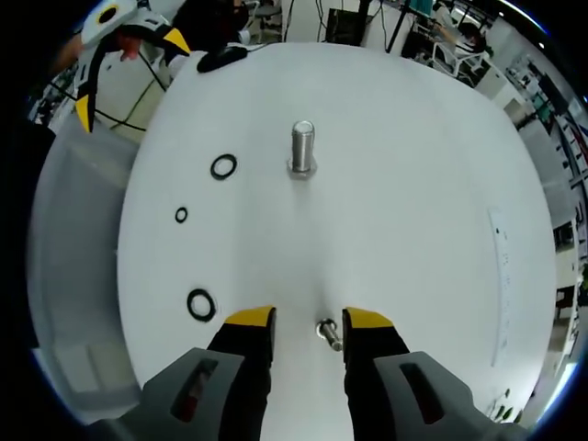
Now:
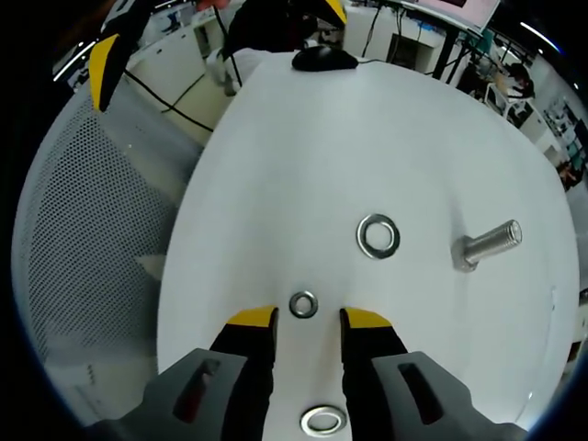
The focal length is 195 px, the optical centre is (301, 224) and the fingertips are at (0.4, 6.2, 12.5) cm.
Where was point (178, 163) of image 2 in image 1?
[127, 167]
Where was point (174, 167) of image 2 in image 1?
[126, 168]
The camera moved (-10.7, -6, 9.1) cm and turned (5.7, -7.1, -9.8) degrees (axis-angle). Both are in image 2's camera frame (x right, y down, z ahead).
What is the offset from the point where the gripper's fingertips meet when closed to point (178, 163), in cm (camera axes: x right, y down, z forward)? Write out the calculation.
Same point in image 1: (127, 167)
Lens distortion: too large to triangulate
Depth by eye: about 16.5 cm
Right of the camera: about -12.6 cm
Down from the camera: about -6.3 cm
Offset = (right, down, depth) - fingertips = (-12.6, -6.3, 16.5) - (0.4, 6.2, 12.5) = (-13.0, -12.5, 4.0) cm
Is that point where the fingertips would close? no
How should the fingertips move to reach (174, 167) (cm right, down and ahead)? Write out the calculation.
Same point in image 1: (126, 168)
Lens distortion: too large to triangulate
Depth by eye: about 16.0 cm
Right of the camera: about -12.8 cm
Down from the camera: about -5.7 cm
Offset = (right, down, depth) - fingertips = (-12.8, -5.7, 16.0) - (0.4, 6.2, 12.5) = (-13.2, -11.9, 3.5) cm
Is that point where the fingertips would close? no
